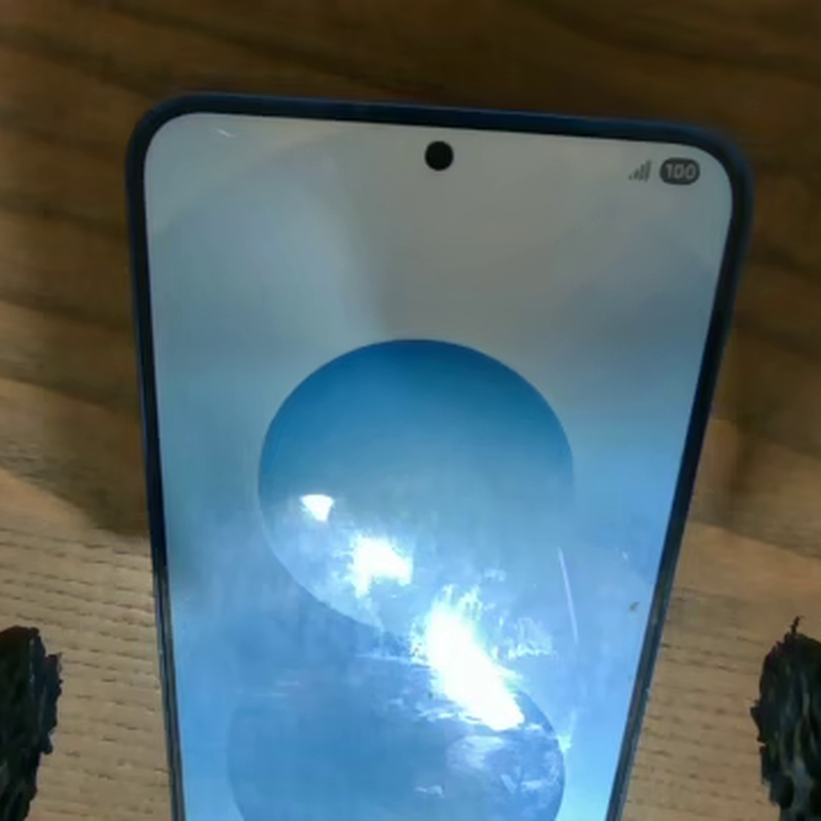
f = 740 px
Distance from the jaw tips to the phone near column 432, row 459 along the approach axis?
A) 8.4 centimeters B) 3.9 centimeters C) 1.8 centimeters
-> C) 1.8 centimeters
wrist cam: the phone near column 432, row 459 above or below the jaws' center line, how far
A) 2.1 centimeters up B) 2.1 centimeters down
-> A) 2.1 centimeters up
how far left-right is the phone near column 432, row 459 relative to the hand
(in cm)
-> 0.3 centimeters to the right
